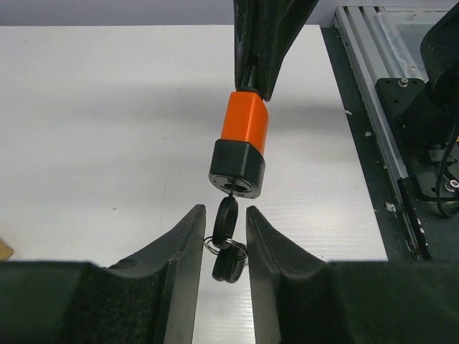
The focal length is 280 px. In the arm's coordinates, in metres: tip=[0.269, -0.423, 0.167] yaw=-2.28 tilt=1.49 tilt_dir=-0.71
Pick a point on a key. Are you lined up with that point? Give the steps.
Key: pixel (227, 217)
Where the gripper would land if it went straight down: (224, 210)
Gap right in the picture ≈ 0.001 m
Gap up in the picture ≈ -0.011 m
Picture right, in the arm's axes = (cos(yaw), sin(yaw)) = (cos(-2.28), sin(-2.28)) = (-0.651, -0.759)
Picture up, in the arm's axes = (-sin(yaw), cos(yaw)) = (0.759, -0.651)
Move = gap right · picture right + gap up · picture up = 0.001 · (-0.651, -0.759) + (-0.011) · (0.759, -0.651) = (-0.009, 0.006) m
Goal = tip + move = (0.269, -0.423) + (-0.009, 0.006) = (0.260, -0.417) m
Distance to move = √((-0.009)² + 0.006²) = 0.011 m
Lined up (within 0.02 m)? 0.011 < 0.02, so yes
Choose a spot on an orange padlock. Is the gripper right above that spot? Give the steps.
Orange padlock: pixel (244, 140)
Where the gripper would land if it went straight down: (224, 210)
Gap right in the picture ≈ 0.009 m
Gap up in the picture ≈ 0.011 m
Picture right, in the arm's axes = (cos(yaw), sin(yaw)) = (cos(-2.28), sin(-2.28)) = (-0.651, -0.759)
Picture up, in the arm's axes = (-sin(yaw), cos(yaw)) = (0.759, -0.651)
Move = gap right · picture right + gap up · picture up = 0.009 · (-0.651, -0.759) + 0.011 · (0.759, -0.651) = (0.002, -0.014) m
Goal = tip + move = (0.269, -0.423) + (0.002, -0.014) = (0.271, -0.437) m
Distance to move = √(0.002² + (-0.014)²) = 0.014 m
Lined up (within 0.02 m)? 0.014 < 0.02, so yes
